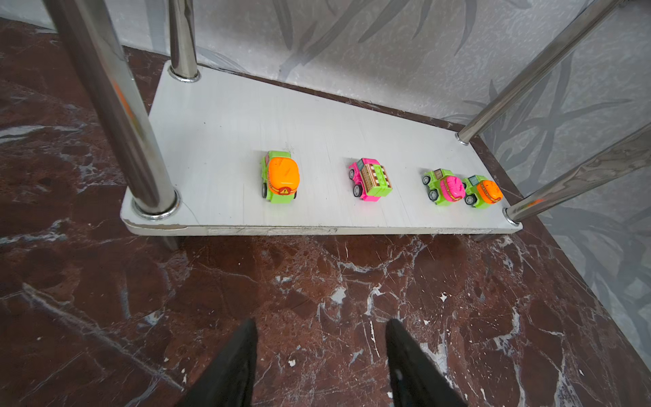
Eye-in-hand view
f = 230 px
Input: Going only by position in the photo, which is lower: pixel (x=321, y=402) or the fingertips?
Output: pixel (x=321, y=402)
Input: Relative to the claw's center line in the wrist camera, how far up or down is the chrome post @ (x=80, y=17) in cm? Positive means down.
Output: -10.5
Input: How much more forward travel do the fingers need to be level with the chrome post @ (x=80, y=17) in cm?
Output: 3.2
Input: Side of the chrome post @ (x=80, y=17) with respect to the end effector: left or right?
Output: left
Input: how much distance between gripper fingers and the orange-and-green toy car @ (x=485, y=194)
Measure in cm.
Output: 31.4
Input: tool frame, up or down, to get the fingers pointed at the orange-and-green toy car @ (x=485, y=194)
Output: down
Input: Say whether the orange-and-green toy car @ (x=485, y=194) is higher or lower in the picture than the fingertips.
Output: higher
